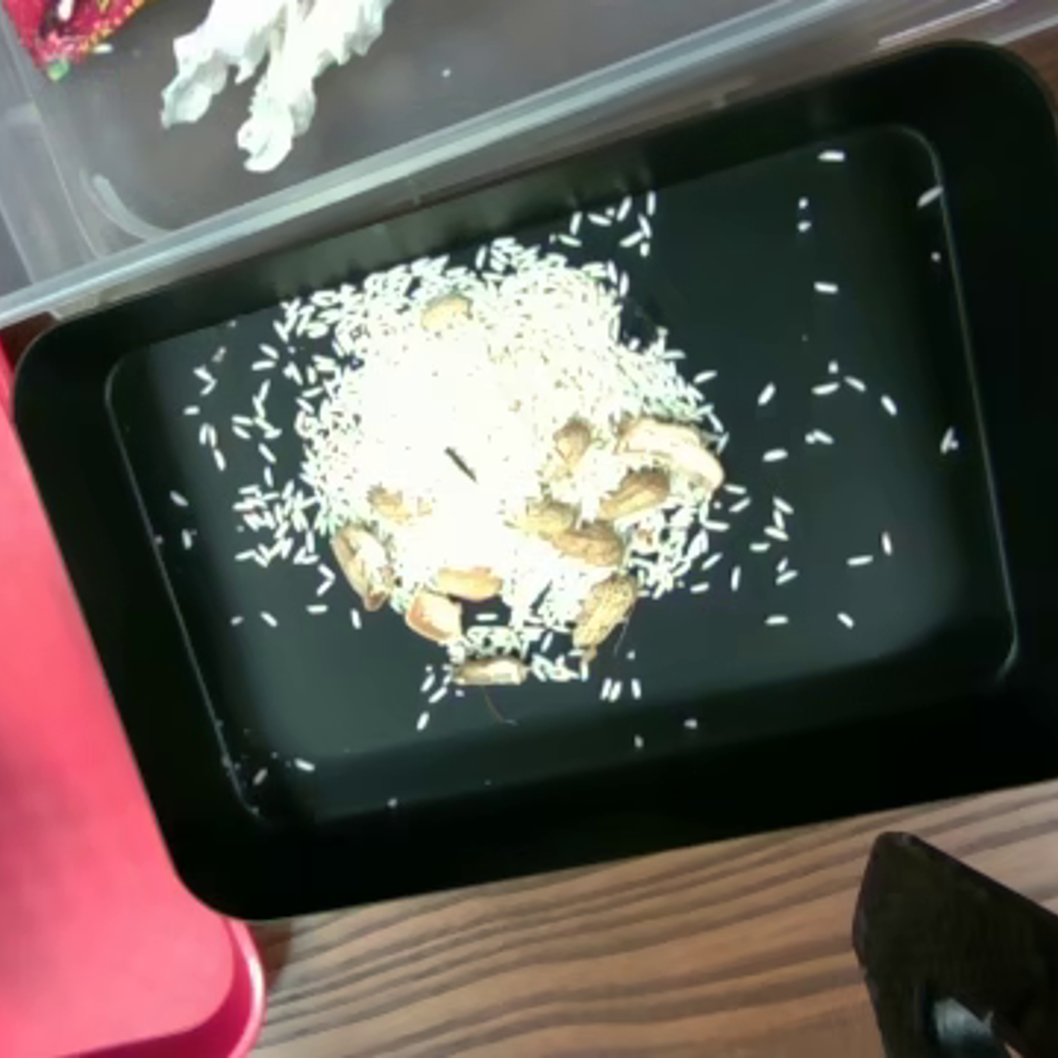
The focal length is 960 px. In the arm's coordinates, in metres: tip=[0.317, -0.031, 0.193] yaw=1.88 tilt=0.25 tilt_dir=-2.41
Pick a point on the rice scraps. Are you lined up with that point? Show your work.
Rice scraps: pixel (468, 474)
Where the gripper would land: (471, 515)
Error right in the picture ≈ -0.001 m
Error up in the picture ≈ 0.013 m
Picture right, in the arm's axes = (cos(yaw), sin(yaw)) = (cos(1.88), sin(1.88)) = (-0.304, 0.953)
Picture up, in the arm's axes = (-sin(yaw), cos(yaw)) = (-0.953, -0.304)
Move = error right × picture right + error up × picture up = -0.001 × (-0.304, 0.953) + 0.013 × (-0.953, -0.304) = (-0.012, -0.005) m
Target = tip + move = (0.317, -0.031) + (-0.012, -0.005) = (0.305, -0.036) m
Distance to move = √((-0.012)² + (-0.005)²) = 0.013 m
Lined up (within 0.02 m)? 0.013 < 0.02, so yes
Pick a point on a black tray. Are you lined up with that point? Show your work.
Black tray: pixel (1056, 442)
Where the gripper would land: (471, 515)
Error right in the picture ≈ 0.149 m
Error up in the picture ≈ 0.027 m
Picture right, in the arm's axes = (cos(yaw), sin(yaw)) = (cos(1.88), sin(1.88)) = (-0.304, 0.953)
Picture up, in the arm's axes = (-sin(yaw), cos(yaw)) = (-0.953, -0.304)
Move = error right × picture right + error up × picture up = 0.149 × (-0.304, 0.953) + 0.027 × (-0.953, -0.304) = (-0.071, 0.134) m
Target = tip + move = (0.317, -0.031) + (-0.071, 0.134) = (0.246, 0.103) m
Distance to move = √((-0.071)² + 0.134²) = 0.152 m
Lined up (within 0.02 m)? 0.152 ≥ 0.02, so no
